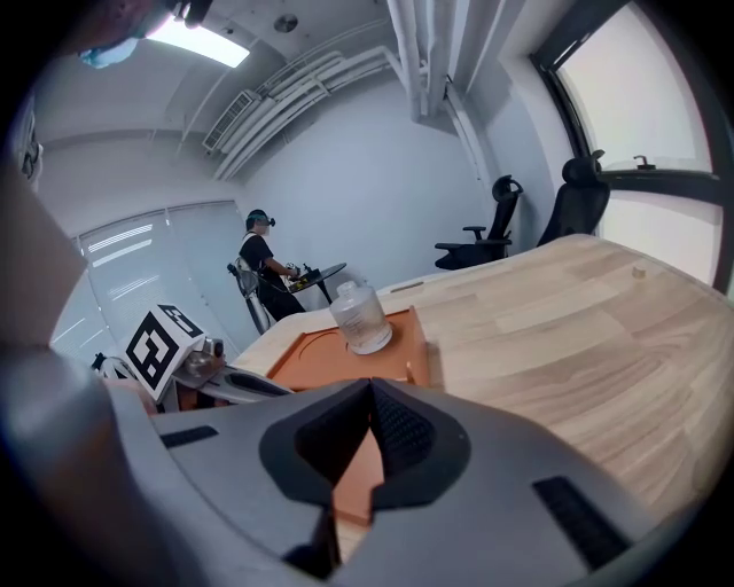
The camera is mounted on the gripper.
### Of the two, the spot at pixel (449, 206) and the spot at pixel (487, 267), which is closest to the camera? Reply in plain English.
The spot at pixel (487, 267) is closer.

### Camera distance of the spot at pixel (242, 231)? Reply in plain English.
The spot at pixel (242, 231) sits about 2.13 m away.

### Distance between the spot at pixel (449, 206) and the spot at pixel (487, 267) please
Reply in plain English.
1.55 m

